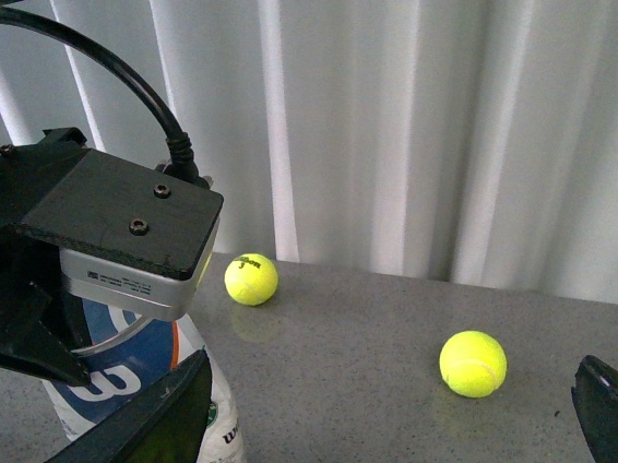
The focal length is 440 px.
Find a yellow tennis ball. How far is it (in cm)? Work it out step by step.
Location: (472, 359)
Opposite edges: (440, 364), (506, 364)
Span in the image = 506 - 440 = 66 px
True span: about 6.5 cm
Distance = focal length * true span / span in the image = 440 * 6.5 / 66 = 43.3 cm
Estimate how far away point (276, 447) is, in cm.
40.2
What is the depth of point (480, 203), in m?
0.582
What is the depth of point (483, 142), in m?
0.548
